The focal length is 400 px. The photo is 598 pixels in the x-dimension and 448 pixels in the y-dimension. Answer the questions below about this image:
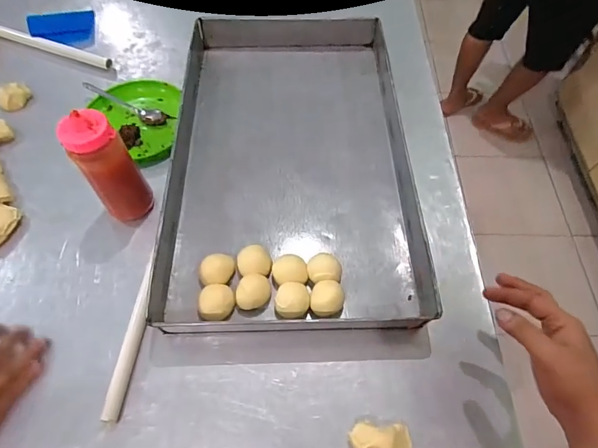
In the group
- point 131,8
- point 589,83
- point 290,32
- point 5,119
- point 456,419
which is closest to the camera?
point 456,419

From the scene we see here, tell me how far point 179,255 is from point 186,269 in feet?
0.082

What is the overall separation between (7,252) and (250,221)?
13.86 inches

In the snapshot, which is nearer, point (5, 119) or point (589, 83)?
point (5, 119)

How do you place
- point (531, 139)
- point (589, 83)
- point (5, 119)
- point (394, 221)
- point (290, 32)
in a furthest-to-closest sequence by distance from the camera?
point (531, 139) > point (589, 83) > point (290, 32) > point (5, 119) > point (394, 221)

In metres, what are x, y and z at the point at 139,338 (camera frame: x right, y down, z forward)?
(-0.206, 0.148, 0.518)

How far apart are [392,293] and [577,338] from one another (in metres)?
0.228

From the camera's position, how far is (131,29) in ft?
2.777

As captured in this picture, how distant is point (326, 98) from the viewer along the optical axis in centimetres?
75.5

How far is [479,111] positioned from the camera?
189.0 centimetres

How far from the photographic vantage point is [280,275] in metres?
0.552

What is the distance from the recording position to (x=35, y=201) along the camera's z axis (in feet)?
2.038

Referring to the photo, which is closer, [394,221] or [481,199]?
[394,221]

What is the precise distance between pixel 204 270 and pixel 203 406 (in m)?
0.170

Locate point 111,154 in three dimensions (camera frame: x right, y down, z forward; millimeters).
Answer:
(-235, -88, 502)

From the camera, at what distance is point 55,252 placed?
584mm

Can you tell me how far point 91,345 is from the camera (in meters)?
0.515

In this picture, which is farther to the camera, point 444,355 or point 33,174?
point 33,174

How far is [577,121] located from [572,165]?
0.191 meters

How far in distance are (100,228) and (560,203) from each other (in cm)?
165.1

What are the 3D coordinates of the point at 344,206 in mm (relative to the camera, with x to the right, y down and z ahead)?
(72, -27, 634)

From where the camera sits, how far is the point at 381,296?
56.5cm

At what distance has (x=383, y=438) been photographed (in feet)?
1.486
